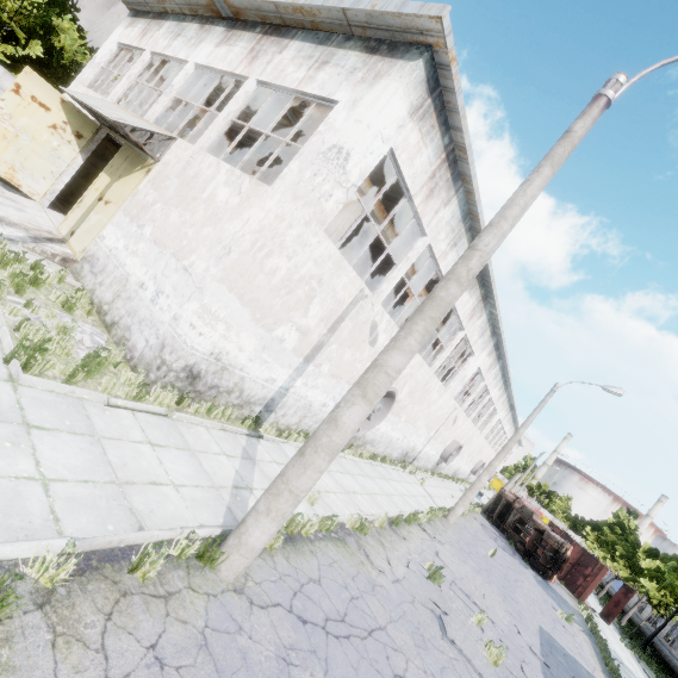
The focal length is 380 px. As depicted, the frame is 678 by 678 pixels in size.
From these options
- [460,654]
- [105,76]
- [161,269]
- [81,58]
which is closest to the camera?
[460,654]

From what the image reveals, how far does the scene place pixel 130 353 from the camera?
9095mm

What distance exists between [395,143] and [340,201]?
78.4 inches

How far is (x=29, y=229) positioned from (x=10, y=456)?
10.6 metres

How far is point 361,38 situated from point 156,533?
1148 centimetres

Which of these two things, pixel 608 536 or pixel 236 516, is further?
pixel 608 536

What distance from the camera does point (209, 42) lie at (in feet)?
44.2

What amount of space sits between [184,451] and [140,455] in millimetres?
1163

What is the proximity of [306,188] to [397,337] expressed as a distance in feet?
15.8

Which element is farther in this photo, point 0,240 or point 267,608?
point 0,240

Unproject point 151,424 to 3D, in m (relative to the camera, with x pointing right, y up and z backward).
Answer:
(-3.64, -1.67, -7.40)

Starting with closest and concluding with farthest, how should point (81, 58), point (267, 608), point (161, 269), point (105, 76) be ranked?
point (267, 608), point (161, 269), point (105, 76), point (81, 58)

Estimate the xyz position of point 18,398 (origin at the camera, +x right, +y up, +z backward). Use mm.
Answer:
(-4608, -858, -5461)

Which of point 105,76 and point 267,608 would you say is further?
point 105,76

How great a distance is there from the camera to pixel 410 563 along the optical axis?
412 inches

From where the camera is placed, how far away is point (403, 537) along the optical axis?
11.9 metres

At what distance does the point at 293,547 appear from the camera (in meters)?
7.14

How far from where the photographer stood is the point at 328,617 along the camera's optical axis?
606 cm

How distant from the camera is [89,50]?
85.9ft

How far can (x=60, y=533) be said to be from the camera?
162 inches

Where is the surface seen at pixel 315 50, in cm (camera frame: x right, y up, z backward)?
(-64, 780, -1035)

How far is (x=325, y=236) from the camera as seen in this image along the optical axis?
9347 millimetres

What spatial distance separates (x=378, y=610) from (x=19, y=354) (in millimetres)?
7723
